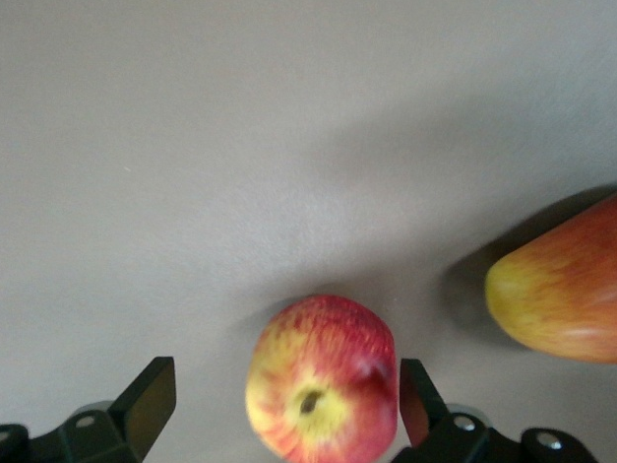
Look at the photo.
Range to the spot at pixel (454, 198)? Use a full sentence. The distance from the camera to the spot at pixel (454, 198) comes out to 7.6 inches.
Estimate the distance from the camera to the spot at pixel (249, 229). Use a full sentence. The z-distance from the camera to the spot at pixel (249, 229) is 8.4 inches.
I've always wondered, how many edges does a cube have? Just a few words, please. Twelve edges
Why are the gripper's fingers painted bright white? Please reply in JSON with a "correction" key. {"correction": "The gripper's fingers are black, not white."}
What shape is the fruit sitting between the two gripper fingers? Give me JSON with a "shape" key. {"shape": "roundish"}
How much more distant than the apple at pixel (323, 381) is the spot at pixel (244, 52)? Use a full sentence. Subtracting the depth of the apple at pixel (323, 381) from that of the spot at pixel (244, 52) gives 2.2 inches.
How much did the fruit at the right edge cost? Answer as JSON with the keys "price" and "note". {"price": null, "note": "The price can't be told from the photo."}
